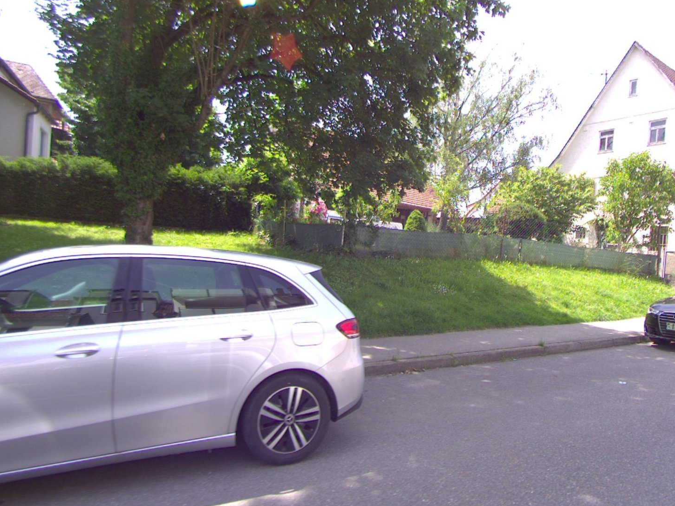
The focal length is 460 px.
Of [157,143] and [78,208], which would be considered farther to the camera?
[78,208]

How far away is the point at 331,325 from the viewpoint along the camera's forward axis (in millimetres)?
3543

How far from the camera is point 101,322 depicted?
299 centimetres

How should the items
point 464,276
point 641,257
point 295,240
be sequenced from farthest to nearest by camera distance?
1. point 641,257
2. point 295,240
3. point 464,276

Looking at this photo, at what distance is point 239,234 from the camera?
51.8ft

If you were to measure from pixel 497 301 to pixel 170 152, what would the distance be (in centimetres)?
805

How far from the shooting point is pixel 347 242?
11717mm

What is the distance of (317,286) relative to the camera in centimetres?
369

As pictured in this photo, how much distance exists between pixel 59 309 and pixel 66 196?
1387 centimetres

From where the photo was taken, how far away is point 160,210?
1682cm

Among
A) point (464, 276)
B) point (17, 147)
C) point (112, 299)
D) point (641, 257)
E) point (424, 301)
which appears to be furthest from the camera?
point (17, 147)

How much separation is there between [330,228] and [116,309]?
30.5 ft

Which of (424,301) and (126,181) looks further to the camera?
(126,181)

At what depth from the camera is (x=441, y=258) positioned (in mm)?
12117

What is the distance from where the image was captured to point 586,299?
11.6 m

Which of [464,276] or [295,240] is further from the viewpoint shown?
[295,240]

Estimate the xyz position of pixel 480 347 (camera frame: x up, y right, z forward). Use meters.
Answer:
(-1.43, 2.26, 7.06)

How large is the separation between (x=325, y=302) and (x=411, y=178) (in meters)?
8.16

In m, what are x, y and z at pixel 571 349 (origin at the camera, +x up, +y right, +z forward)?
(-1.62, 4.11, 7.69)

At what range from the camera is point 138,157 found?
1027 cm

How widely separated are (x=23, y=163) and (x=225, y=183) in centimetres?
619

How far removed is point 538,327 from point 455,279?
234 centimetres

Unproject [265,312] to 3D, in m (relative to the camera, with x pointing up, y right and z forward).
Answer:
(-0.42, -0.52, 3.41)
